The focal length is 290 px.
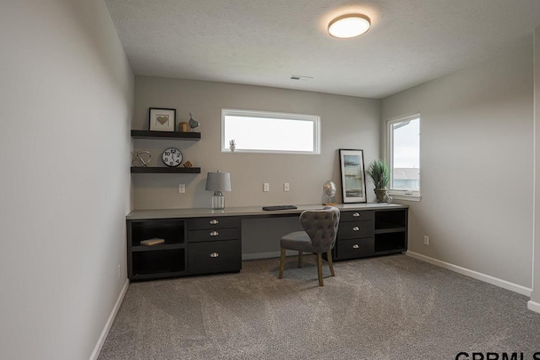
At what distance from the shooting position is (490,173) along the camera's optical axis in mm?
3300

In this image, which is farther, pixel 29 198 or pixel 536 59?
pixel 536 59

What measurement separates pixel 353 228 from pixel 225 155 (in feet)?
6.89

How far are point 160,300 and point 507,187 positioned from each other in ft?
12.3

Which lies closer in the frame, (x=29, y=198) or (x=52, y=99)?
(x=29, y=198)

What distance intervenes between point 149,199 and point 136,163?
1.66ft

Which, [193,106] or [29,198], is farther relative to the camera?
[193,106]

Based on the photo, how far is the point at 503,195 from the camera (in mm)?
3176

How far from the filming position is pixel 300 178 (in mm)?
4576

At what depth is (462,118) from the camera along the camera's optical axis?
143 inches

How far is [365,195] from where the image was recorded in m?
4.91

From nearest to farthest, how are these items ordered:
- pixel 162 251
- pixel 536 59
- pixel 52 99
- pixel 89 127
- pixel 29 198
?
pixel 29 198
pixel 52 99
pixel 89 127
pixel 536 59
pixel 162 251

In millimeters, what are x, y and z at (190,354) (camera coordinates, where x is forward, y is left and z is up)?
(1949, 536, -1174)

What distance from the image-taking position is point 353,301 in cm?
279

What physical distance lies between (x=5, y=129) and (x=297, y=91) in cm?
408

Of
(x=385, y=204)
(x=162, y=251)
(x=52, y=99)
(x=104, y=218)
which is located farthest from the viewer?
(x=385, y=204)

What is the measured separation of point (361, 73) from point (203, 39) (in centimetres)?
206

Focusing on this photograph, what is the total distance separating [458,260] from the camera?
12.1 feet

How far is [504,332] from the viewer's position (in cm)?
223

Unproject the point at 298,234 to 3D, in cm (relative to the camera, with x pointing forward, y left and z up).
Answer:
(361, -36, -67)

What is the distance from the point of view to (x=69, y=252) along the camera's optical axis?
1.44 metres

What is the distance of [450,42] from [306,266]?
118 inches

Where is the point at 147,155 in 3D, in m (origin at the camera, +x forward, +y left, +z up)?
(3.83, 1.61, 0.33)
